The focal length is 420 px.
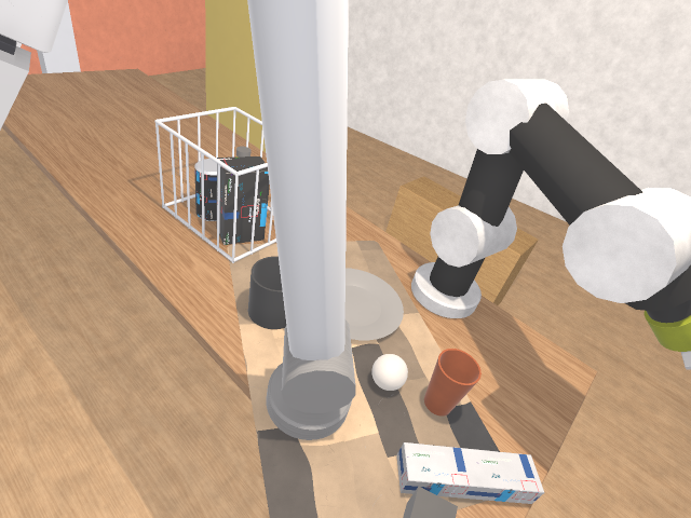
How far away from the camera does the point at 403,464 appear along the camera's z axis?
0.553 metres

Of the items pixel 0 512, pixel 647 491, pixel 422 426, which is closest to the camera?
pixel 422 426

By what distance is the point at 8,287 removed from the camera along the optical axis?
150.7 cm

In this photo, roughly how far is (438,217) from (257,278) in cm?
34.6

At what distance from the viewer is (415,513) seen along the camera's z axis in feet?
1.588

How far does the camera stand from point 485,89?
2.068 feet

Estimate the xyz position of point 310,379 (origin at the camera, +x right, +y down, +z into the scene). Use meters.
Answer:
(-0.042, 0.146, 0.505)

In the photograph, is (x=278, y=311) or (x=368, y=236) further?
(x=368, y=236)

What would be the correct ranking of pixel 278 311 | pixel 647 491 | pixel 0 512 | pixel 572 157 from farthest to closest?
pixel 647 491 > pixel 0 512 > pixel 278 311 > pixel 572 157

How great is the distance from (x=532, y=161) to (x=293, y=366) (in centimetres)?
42.2

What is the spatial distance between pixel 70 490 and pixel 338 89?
4.083 ft

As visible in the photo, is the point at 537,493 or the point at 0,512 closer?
the point at 537,493

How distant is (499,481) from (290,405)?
0.956ft

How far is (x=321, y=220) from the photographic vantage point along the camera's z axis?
0.381m

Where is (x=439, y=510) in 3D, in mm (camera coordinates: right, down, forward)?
(111, 297, 491)

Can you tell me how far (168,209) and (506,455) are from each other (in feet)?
2.598

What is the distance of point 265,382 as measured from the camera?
25.02 inches

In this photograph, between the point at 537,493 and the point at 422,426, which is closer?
the point at 537,493

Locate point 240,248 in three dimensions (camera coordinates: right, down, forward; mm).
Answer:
(-219, -21, 870)

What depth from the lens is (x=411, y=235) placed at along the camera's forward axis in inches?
77.59

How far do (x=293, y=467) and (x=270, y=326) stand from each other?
0.238 m

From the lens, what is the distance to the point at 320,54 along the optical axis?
11.56 inches

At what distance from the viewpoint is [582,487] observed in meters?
1.347
